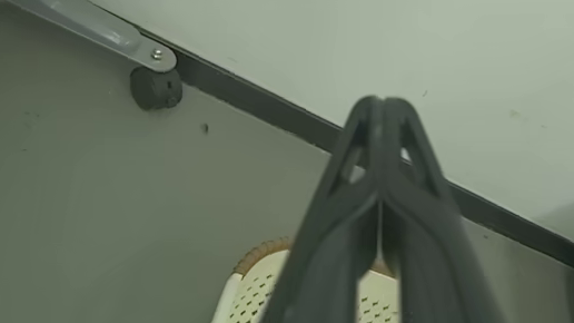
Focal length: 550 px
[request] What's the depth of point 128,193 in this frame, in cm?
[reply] 64.4
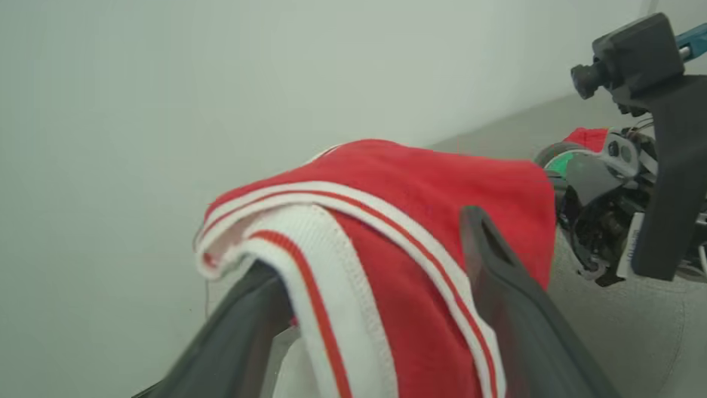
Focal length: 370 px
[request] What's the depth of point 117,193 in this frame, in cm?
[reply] 48.0
